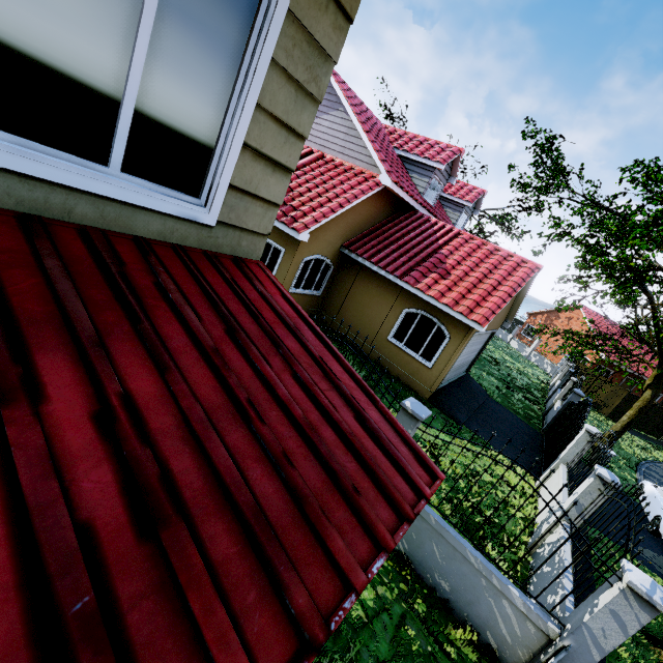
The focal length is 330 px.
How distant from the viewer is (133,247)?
184cm

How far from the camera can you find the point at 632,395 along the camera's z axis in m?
24.6

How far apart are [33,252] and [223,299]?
0.86m

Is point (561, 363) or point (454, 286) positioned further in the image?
point (561, 363)

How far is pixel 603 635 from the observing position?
160 inches

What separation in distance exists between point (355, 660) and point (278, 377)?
4450 millimetres

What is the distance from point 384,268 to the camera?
12.5m

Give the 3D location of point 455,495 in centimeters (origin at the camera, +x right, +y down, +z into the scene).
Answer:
(282, 374, 755)

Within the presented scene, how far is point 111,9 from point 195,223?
1.00m

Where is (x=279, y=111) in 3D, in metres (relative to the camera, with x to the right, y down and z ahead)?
(-0.34, -1.43, 2.15)

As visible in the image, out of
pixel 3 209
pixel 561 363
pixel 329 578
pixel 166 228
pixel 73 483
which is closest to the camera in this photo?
pixel 73 483

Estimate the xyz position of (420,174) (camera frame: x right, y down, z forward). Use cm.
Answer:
(425, -754, 1592)

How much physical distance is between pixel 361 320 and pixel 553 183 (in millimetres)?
13233

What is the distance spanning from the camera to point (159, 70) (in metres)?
1.65

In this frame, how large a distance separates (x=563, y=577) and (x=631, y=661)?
95.7 inches

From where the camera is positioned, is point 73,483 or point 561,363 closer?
point 73,483

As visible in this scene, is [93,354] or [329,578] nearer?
[329,578]

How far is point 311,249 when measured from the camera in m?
12.3

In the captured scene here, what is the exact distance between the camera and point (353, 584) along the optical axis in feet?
3.65

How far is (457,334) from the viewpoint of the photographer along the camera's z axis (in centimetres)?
1150

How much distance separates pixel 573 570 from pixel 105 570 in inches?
291

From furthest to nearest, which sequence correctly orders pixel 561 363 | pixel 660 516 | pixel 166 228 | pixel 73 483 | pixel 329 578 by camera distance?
pixel 561 363, pixel 660 516, pixel 166 228, pixel 329 578, pixel 73 483

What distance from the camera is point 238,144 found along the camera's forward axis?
2.08m
